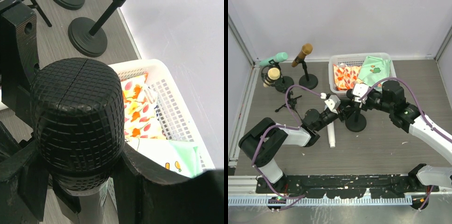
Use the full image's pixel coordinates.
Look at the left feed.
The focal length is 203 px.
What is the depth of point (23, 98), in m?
0.167
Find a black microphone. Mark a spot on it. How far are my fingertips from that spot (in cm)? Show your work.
Where the fingertips would meet: pixel (80, 139), depth ≈ 14.9 cm
Black microphone: pixel (78, 116), depth ≈ 7.5 cm
Ahead = object depth - fingertip depth = 7.5 - 14.9 = -7.4 cm
Right of the fingertips ≈ 0.1 cm
Down from the fingertips ≈ -1.7 cm
Total distance = sqrt(ahead^2 + right^2 + down^2) = sqrt((-7.4)^2 + 0.1^2 + (-1.7)^2) = 7.6 cm
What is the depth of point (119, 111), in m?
0.088
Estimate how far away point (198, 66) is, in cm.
51.3
